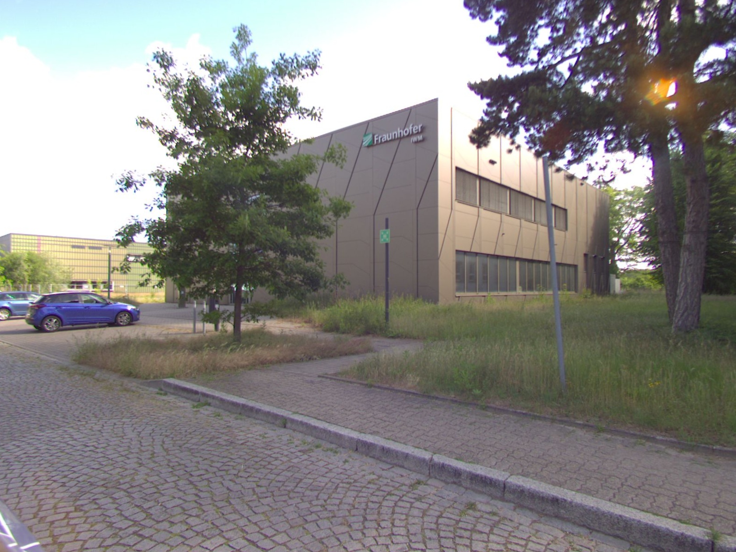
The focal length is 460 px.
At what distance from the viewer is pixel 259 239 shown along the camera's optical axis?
8.49 metres

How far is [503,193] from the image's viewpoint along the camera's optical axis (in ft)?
89.2

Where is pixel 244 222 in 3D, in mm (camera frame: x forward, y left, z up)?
(8151, 2184, 912)

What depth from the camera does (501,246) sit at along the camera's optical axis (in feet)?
87.3

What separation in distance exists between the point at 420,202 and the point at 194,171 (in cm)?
1440

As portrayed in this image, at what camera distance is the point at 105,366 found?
9253 millimetres

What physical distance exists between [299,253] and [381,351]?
307cm

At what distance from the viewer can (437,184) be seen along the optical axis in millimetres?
21613

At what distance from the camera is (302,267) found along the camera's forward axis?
445 inches

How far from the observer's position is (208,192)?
352 inches

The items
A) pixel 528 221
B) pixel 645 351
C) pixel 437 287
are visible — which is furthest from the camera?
pixel 528 221

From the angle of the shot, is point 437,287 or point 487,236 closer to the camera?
point 437,287

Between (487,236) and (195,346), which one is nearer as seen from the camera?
(195,346)

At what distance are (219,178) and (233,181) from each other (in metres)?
0.30

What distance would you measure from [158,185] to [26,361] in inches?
207

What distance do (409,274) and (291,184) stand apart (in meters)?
12.8

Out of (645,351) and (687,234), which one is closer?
(645,351)

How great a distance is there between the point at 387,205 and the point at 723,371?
726 inches

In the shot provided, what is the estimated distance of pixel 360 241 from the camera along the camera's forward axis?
24.7 m

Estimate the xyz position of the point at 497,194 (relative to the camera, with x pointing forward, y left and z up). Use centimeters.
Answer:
(2649, -738, 451)

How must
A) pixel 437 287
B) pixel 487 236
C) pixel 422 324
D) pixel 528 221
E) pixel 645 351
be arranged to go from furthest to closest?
1. pixel 528 221
2. pixel 487 236
3. pixel 437 287
4. pixel 422 324
5. pixel 645 351

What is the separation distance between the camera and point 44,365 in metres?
9.74

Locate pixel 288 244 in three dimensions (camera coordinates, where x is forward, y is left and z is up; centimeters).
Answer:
(944, 162, 62)
